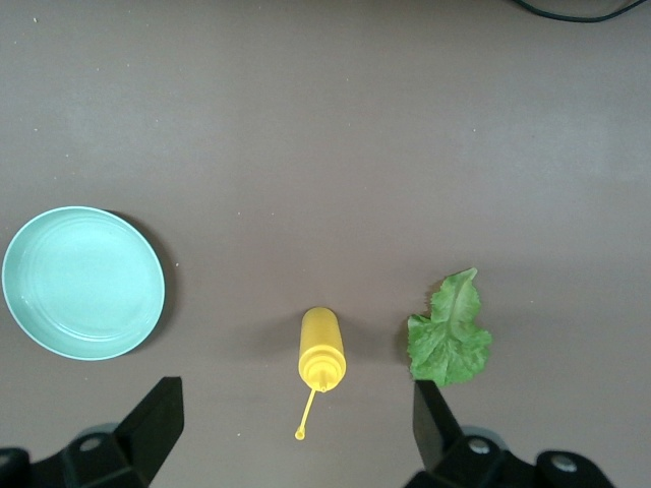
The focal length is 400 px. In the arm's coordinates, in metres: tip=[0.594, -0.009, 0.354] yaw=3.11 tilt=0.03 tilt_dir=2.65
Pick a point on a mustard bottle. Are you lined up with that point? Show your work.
Mustard bottle: pixel (322, 351)
Going straight down, the gripper lands at: (310, 256)
Error right in the picture ≈ 0.012 m
Error up in the picture ≈ -0.075 m
Picture right, in the arm's axes = (cos(yaw), sin(yaw)) = (cos(3.11), sin(3.11)) = (-1.000, 0.032)
Picture up, in the arm's axes = (-sin(yaw), cos(yaw)) = (-0.032, -1.000)
Move = error right × picture right + error up × picture up = 0.012 × (-1.000, 0.032) + (-0.075) × (-0.032, -1.000) = (-0.010, 0.075) m
Goal = tip + move = (0.594, -0.009) + (-0.010, 0.075) = (0.584, 0.066) m
Length of the move = √((-0.010)² + 0.075²) = 0.076 m
Lined up (within 0.02 m)? 0.076 ≥ 0.02, so no
